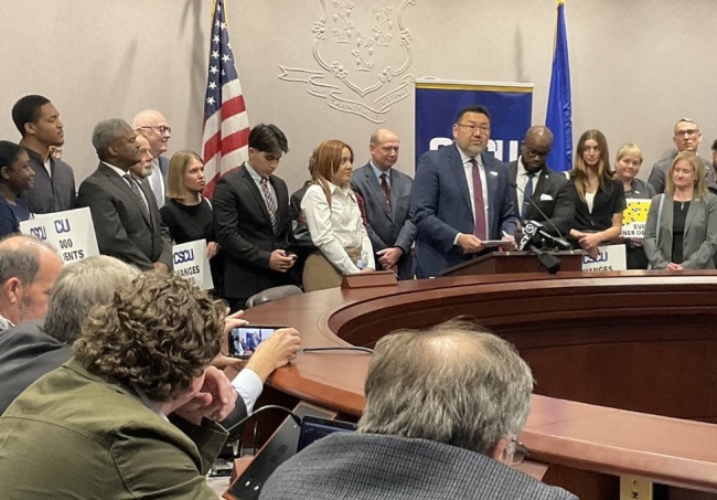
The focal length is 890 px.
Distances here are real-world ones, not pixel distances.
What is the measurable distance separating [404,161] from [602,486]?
18.9 ft

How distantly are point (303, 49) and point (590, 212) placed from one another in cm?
272

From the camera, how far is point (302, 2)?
22.0 feet

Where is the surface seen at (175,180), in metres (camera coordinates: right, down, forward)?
(-0.97, -0.37, 4.71)

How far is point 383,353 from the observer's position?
1.26m

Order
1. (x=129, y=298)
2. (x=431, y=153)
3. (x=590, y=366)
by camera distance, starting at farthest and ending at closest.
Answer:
(x=431, y=153) → (x=590, y=366) → (x=129, y=298)

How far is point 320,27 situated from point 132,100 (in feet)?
5.60

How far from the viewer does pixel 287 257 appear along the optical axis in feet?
15.1

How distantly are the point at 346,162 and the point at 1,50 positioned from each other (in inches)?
78.2

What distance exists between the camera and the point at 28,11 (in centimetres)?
502

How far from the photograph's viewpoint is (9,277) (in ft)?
7.82

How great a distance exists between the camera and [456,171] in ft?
14.6

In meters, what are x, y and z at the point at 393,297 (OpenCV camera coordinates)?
(0.13, 0.17, 3.27)

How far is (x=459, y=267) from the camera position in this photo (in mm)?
4078

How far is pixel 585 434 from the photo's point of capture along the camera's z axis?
59.2 inches

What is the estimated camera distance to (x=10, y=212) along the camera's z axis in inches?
143

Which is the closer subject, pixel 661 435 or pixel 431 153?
pixel 661 435

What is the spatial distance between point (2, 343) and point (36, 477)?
65 centimetres

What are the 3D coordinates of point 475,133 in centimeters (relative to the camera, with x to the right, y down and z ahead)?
(58, -58, 442)

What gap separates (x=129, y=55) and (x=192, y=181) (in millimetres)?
1459

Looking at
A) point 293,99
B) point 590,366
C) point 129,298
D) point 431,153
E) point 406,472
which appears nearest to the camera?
point 406,472

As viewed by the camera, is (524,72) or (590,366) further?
(524,72)

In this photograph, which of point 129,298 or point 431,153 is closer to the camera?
point 129,298
